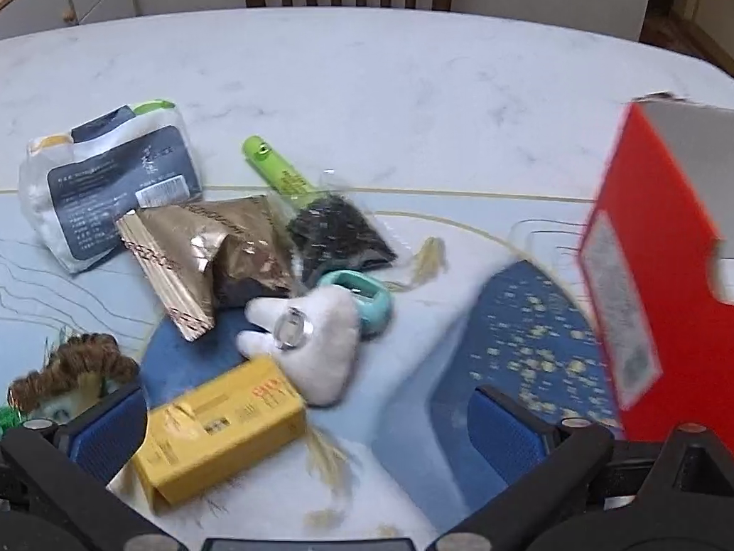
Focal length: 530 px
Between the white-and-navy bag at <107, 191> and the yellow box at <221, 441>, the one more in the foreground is the yellow box.
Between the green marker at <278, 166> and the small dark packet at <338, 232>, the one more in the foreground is the small dark packet.
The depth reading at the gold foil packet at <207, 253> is 0.249m.
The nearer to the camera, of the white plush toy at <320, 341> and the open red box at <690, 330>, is the open red box.
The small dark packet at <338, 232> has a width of 0.047m.
